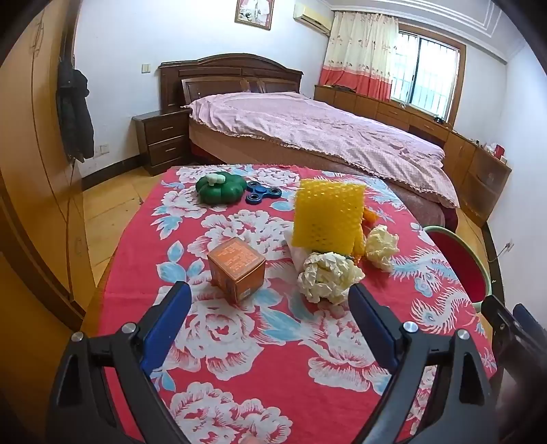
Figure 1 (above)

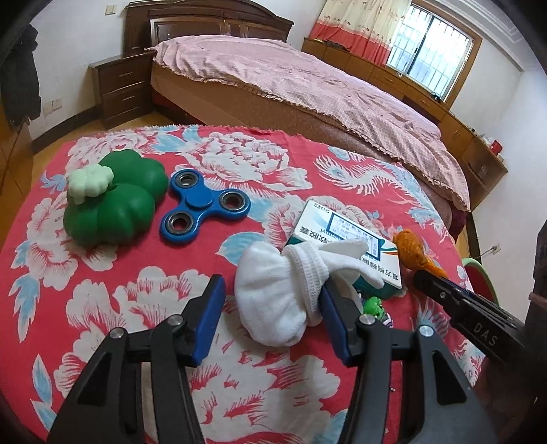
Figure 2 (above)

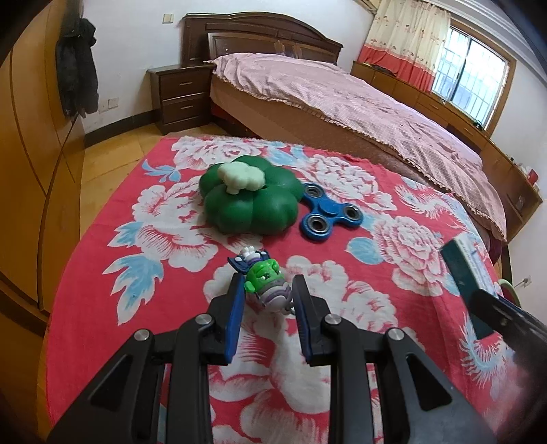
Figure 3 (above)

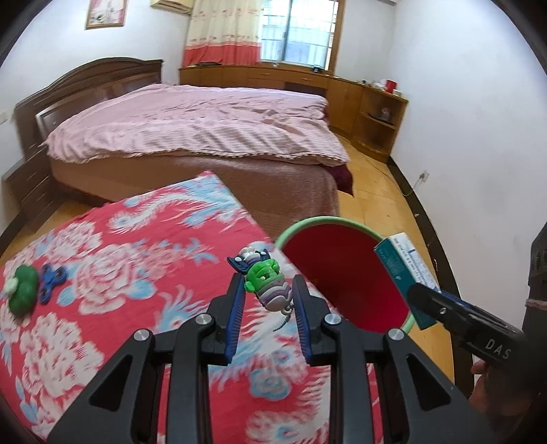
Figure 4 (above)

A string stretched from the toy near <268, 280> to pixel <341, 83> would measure 2916 mm.
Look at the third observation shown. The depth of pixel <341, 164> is 278 mm.
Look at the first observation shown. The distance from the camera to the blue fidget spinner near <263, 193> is 390 mm.
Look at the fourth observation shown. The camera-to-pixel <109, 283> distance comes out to 199 mm.
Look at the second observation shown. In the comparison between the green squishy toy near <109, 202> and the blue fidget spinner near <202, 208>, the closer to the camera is the green squishy toy.
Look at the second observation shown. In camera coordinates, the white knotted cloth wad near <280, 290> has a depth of 103 mm.
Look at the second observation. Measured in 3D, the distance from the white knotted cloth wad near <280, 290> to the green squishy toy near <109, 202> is 122 mm.
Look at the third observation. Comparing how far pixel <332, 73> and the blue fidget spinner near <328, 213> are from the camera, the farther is pixel <332, 73>.
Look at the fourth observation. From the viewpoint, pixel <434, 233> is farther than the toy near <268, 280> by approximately 966 mm.
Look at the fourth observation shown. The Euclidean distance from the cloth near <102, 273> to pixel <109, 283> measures 25 mm.
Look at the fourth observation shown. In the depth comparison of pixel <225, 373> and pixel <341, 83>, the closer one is pixel <225, 373>.
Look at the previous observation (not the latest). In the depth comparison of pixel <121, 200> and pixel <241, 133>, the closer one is pixel <121, 200>.
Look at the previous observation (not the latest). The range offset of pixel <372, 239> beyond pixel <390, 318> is 54 mm.
